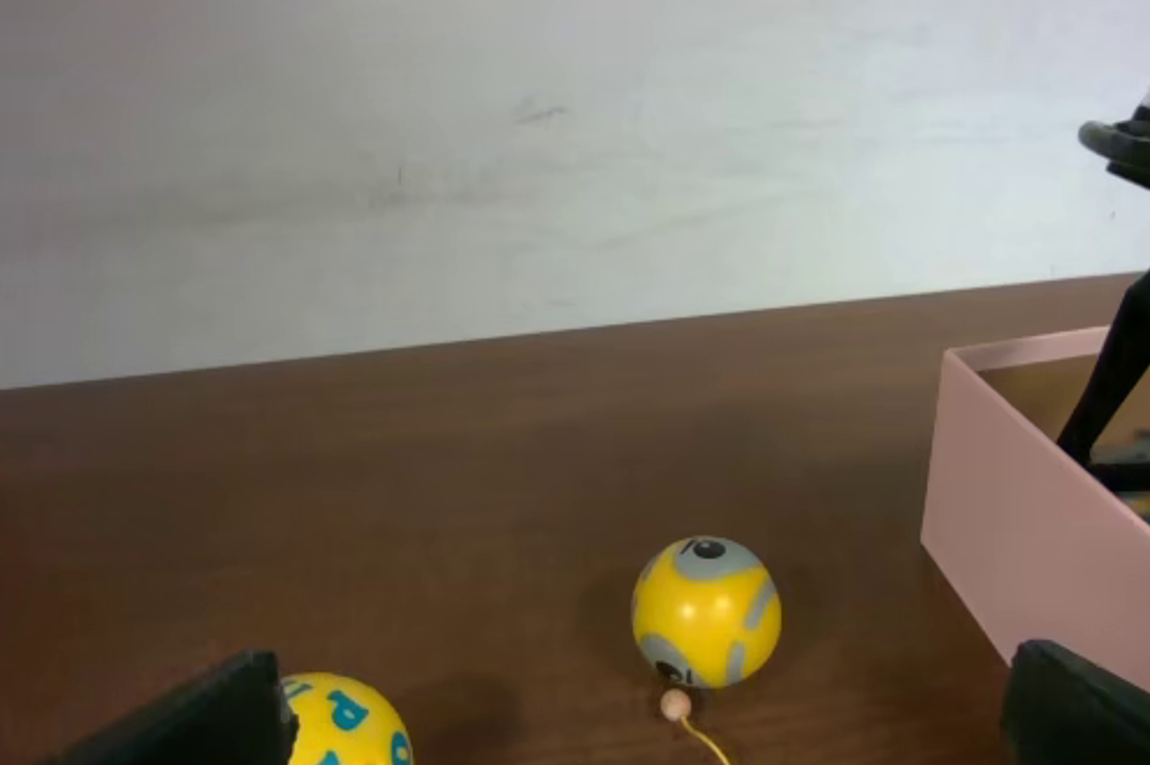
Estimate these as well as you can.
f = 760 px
Question: Quick one: depth of the yellow-and-grey ball in centimeters? No need to be exact. Digits only.
Answer: 27

Question: How wide is the yellow-and-grey ball, so I know how far to open the claw in centimeters? No need to be exact. Digits only.
Answer: 5

